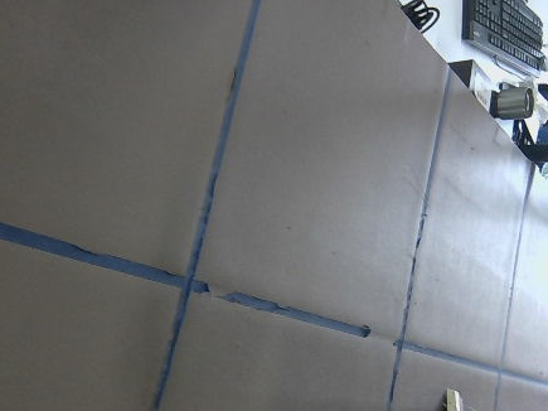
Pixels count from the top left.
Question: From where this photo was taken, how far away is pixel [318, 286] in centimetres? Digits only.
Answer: 62

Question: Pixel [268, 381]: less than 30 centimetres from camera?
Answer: no

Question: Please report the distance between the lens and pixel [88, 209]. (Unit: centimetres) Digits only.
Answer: 40

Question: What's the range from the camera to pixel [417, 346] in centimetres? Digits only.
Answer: 81

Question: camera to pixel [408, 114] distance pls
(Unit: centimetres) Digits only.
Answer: 77

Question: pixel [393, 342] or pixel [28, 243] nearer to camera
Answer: pixel [28, 243]

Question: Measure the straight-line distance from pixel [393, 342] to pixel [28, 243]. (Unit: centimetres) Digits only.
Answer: 52

